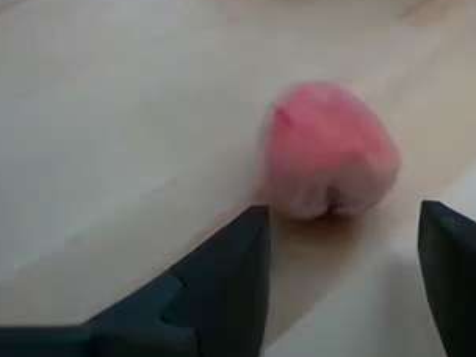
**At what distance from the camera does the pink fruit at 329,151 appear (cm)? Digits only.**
10.2

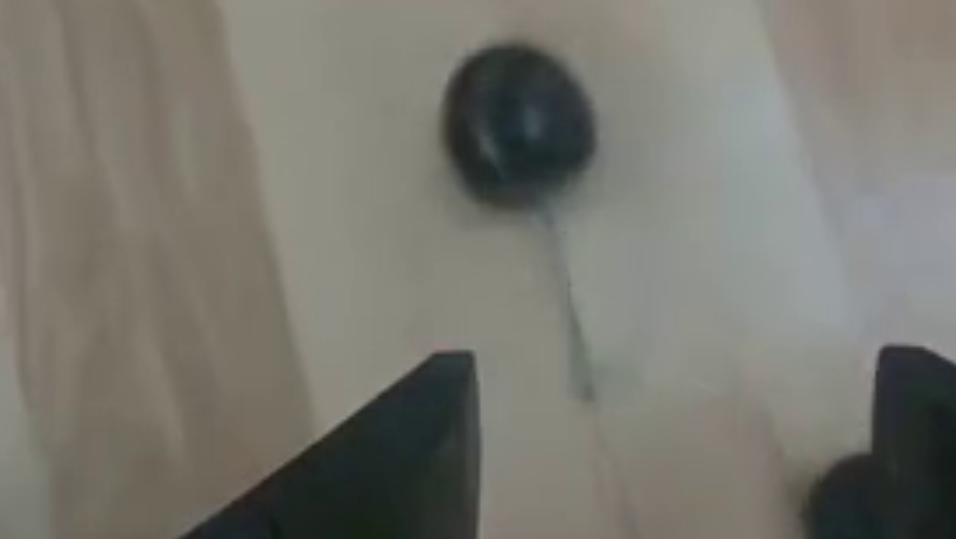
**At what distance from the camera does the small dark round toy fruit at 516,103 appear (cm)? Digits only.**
16.8

